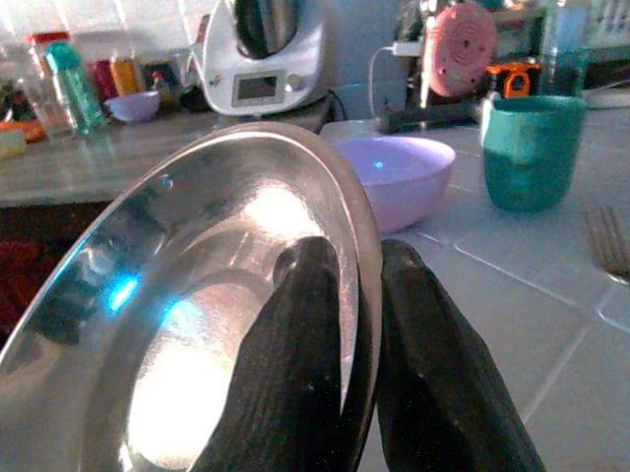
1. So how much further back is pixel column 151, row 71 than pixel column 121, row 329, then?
925 millimeters.
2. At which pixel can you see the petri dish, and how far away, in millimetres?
Not in frame.
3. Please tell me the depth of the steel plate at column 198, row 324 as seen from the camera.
160 millimeters.
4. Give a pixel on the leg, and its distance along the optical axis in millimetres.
Leg not found.
